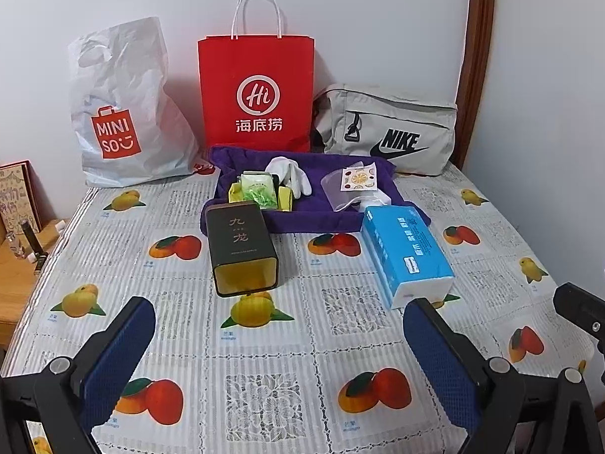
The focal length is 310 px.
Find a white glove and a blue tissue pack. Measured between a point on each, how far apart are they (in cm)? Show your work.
White glove: at (291, 173), depth ≈ 53.5 cm
Blue tissue pack: at (407, 251), depth ≈ 37.9 cm
Gap across the image ≈ 19.1 cm
Depth gap = 53.5 - 37.9 = 15.6 cm
Total distance = √(gap across the image² + depth gap²) = √(19.1² + 15.6²) = 24.7 cm
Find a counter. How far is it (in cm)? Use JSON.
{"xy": [264, 390], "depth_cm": 28.5}
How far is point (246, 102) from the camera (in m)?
0.587
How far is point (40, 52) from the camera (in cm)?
50.5
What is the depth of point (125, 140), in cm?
50.0
